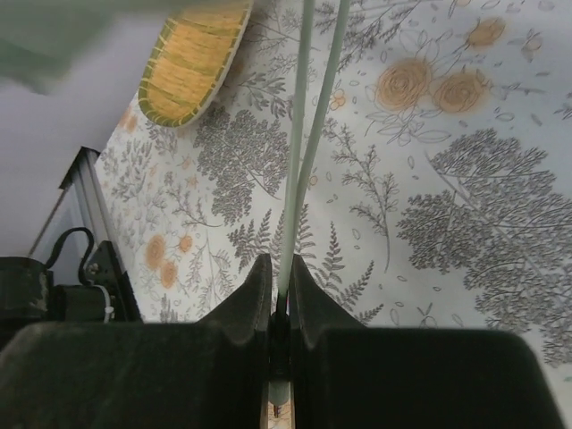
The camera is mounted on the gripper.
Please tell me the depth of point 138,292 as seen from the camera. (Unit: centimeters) 39.8 cm, roughly.
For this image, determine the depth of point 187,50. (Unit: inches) 16.6 in from the camera.
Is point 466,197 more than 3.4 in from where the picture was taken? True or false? True
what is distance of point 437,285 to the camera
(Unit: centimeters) Maybe 20.2 cm.
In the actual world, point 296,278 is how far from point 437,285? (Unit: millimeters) Somewhere around 125 mm.
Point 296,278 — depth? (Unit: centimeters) 11.2 cm, roughly.
